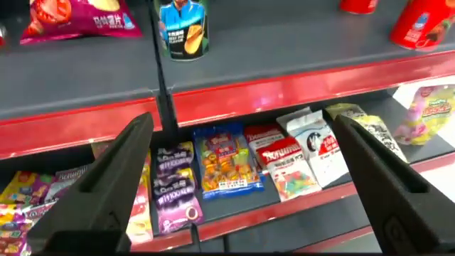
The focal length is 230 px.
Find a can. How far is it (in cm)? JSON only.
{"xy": [182, 13], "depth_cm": 26.6}
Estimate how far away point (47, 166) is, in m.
0.664
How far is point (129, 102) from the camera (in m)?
0.253
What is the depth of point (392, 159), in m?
0.094
